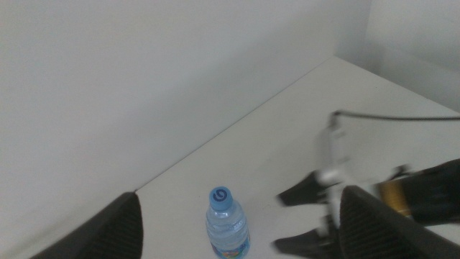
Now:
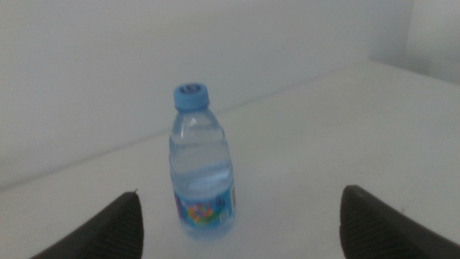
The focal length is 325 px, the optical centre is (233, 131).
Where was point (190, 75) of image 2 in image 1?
[194, 120]
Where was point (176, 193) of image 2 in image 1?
[213, 244]
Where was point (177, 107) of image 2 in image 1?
[213, 208]
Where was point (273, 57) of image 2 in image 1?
[256, 85]
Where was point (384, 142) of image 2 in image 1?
[346, 162]
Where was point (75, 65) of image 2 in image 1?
[111, 144]
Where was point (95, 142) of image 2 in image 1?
[130, 185]
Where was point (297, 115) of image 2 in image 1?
[281, 137]
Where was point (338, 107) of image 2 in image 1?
[311, 125]
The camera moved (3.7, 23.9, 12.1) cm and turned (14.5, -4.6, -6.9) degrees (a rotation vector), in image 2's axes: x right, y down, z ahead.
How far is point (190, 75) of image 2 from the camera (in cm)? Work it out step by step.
In image 1: (194, 120)
Lens distortion: small
With the camera's turn undone = (194, 120) rotated by (-14.5, 4.6, 6.9) degrees = (216, 200)
Disparity in y = 200 - 75 = 125 px
Pixels from centre = 200 - 131 = 69 px
Depth = (focal length * move down - pixels from centre * move ahead) / disparity = (325 * 23.9 - 69 * 12.1) / 125 = (7767.5 - 834.9) / 125 = 6932.6 / 125 = 55.5 cm
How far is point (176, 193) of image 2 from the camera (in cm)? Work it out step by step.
In image 1: (213, 244)
Lens distortion: small
With the camera's turn undone = (213, 244) rotated by (-14.5, 4.6, 6.9) degrees = (218, 344)
Disparity in y = 344 - 193 = 151 px
Pixels from centre = 344 - 131 = 213 px
Depth = (focal length * move down - pixels from centre * move ahead) / disparity = (325 * 23.9 - 213 * 12.1) / 151 = (7767.5 - 2577.3) / 151 = 5190.2 / 151 = 34.4 cm
